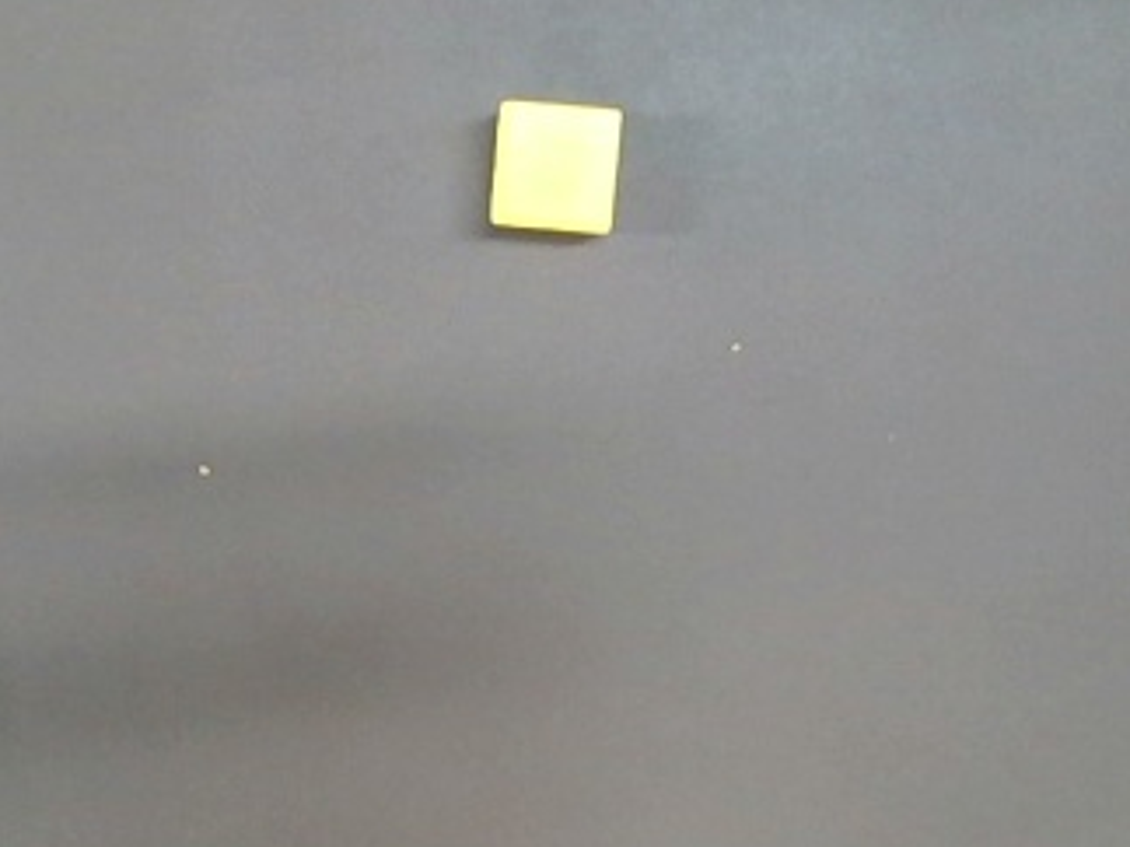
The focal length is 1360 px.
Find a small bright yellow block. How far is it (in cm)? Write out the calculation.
Location: (554, 145)
Edge pixels: (550, 233), (561, 104)
Apparent size = √((561 − 550)² + (233 − 104)²) = 129 px
Actual size ≈ 5.1 cm
Depth = focal length × actual size / apparent size = 1360 × 5.1 / 129 = 53.8 cm
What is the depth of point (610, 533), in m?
0.623
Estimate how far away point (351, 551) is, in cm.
62.6
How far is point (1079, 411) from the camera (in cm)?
60.8
